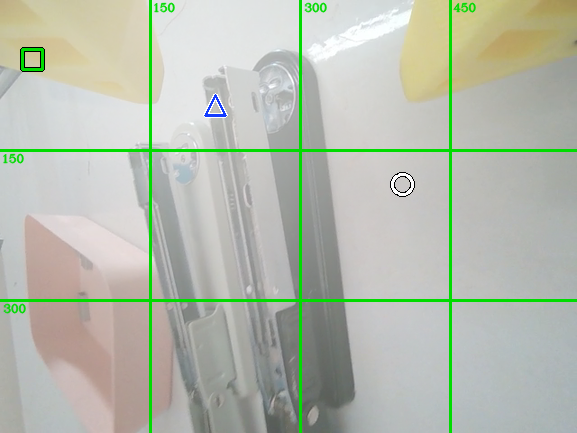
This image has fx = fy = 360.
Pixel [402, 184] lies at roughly 12.6 centimeters from the camera.
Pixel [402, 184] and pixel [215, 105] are 7.6 centimeters apart.
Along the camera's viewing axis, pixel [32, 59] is 6.8 centimeters out.
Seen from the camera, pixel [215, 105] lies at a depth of 13.6 centimeters.
